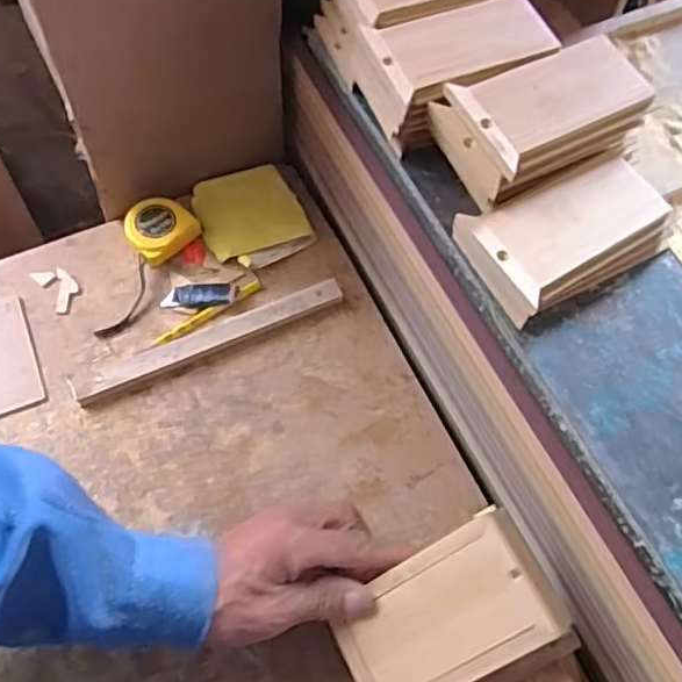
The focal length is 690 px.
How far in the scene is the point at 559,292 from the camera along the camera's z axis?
1.340ft

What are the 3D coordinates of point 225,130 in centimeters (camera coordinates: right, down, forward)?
(-10.2, -18.6, 61.0)

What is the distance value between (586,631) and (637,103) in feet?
1.14

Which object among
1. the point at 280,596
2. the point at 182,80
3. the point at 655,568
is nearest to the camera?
the point at 655,568

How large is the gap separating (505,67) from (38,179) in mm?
1215

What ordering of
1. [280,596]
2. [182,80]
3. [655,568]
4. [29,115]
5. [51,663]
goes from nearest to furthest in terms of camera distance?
1. [655,568]
2. [280,596]
3. [51,663]
4. [182,80]
5. [29,115]

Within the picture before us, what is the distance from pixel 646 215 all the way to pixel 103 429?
419 millimetres

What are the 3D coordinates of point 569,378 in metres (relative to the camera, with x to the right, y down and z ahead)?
(0.133, 0.022, 0.406)

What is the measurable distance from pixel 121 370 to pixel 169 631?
0.22 m

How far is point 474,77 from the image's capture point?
17.23 inches

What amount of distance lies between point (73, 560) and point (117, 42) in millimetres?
365

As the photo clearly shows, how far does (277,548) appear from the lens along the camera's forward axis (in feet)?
1.37

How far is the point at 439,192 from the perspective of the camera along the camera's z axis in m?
0.46

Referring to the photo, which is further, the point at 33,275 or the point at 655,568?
the point at 33,275

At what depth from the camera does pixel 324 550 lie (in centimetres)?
43.0

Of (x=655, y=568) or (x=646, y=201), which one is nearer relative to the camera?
(x=655, y=568)

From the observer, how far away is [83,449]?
537 mm

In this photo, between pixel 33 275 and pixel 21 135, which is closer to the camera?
pixel 33 275

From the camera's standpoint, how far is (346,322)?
597mm

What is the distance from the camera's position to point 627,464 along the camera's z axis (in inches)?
15.10

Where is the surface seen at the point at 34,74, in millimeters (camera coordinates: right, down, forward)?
(-549, -476, 1228)

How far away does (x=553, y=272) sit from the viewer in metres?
0.40

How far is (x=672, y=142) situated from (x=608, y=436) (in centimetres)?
39.5
